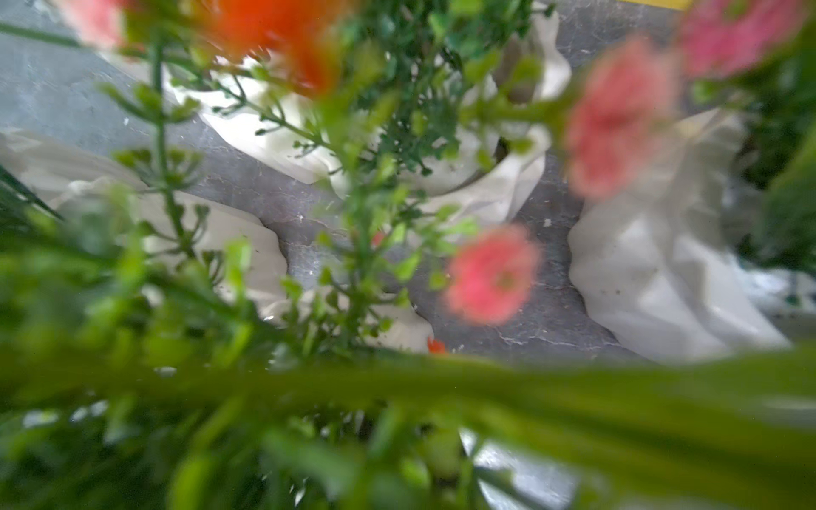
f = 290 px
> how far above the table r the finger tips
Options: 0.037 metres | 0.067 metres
0.067 metres
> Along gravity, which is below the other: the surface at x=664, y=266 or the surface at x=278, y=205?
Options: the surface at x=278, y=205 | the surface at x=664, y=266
the surface at x=278, y=205
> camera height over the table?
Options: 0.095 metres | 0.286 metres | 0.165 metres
0.165 metres
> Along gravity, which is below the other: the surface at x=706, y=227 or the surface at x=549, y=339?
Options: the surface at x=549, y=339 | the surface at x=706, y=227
the surface at x=549, y=339
